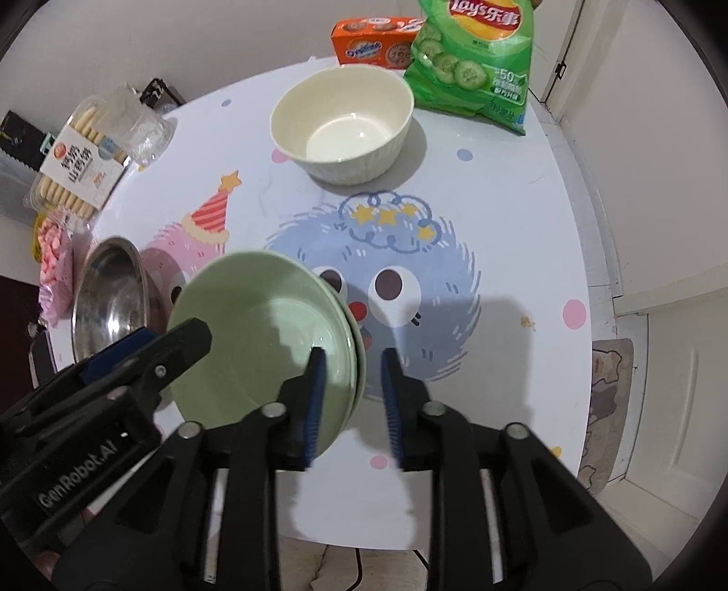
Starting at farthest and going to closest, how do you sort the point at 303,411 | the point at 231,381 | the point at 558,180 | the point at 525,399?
1. the point at 558,180
2. the point at 525,399
3. the point at 231,381
4. the point at 303,411

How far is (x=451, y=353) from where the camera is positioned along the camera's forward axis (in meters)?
0.189

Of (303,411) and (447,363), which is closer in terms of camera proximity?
(303,411)

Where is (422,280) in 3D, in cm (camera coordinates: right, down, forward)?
(5.2, -0.4, 20.3)

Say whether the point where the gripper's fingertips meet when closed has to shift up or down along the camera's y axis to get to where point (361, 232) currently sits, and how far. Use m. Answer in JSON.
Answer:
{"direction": "up", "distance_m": 0.079}

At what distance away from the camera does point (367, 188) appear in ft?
0.738

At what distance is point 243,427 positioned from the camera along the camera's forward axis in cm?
6.4

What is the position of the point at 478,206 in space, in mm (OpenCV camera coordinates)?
(103, -65, 205)

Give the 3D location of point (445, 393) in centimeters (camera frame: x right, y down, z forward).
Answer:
(6.7, 7.9, 18.4)

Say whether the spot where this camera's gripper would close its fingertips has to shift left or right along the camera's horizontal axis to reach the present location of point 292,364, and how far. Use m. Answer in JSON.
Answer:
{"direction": "left", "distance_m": 0.035}

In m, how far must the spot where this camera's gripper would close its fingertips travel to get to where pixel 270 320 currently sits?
0.058

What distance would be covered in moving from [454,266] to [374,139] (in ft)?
0.450

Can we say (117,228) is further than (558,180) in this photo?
Yes

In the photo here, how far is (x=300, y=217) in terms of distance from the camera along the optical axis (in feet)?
0.758

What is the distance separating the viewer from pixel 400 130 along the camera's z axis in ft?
0.543

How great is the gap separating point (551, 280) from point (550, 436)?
12.9 cm

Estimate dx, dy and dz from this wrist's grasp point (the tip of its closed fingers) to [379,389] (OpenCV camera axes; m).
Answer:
(0.019, 0.039, 0.064)

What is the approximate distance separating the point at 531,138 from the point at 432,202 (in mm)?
137

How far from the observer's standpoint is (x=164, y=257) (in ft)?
0.840

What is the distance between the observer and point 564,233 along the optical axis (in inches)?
7.32

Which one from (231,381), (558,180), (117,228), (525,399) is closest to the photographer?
(231,381)

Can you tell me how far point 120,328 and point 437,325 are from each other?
34.9 cm

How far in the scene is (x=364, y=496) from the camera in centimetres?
17.8

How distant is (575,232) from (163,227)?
42.4 cm

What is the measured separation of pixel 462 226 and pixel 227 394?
203 millimetres

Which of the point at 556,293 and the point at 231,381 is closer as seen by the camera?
the point at 231,381

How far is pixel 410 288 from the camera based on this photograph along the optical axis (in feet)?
0.667
